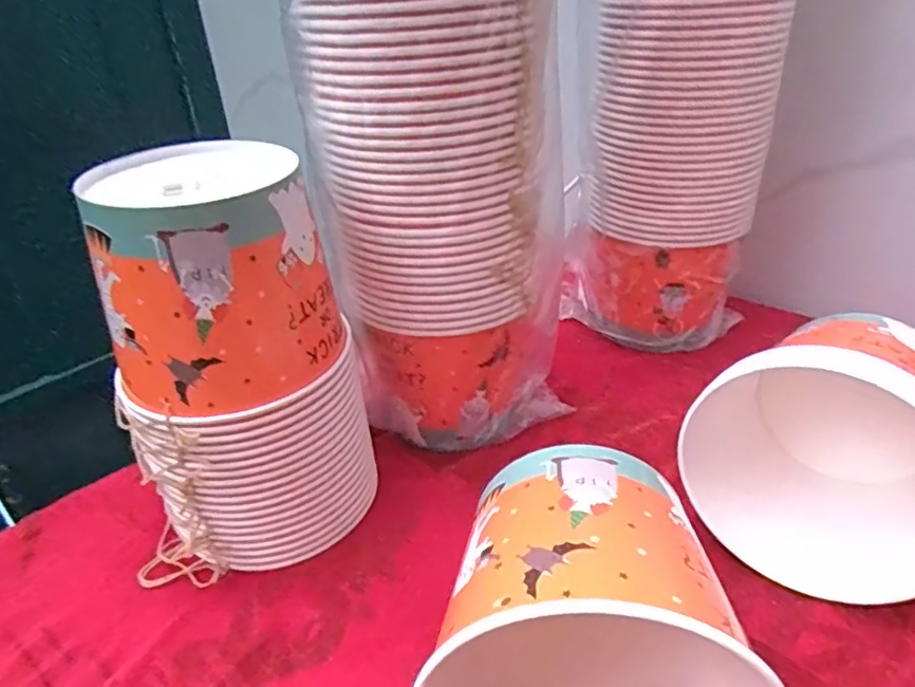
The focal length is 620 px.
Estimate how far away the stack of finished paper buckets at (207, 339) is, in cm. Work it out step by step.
Opposite edges: (193, 141), (264, 571)
Physical size ≈ 31.7 cm
Size in the image = √((264 - 193)² + (571 - 141)²) = 436 px
Depth = focal length · physical size / size in the image = 620 · 31.7 / 436 = 45.1 cm
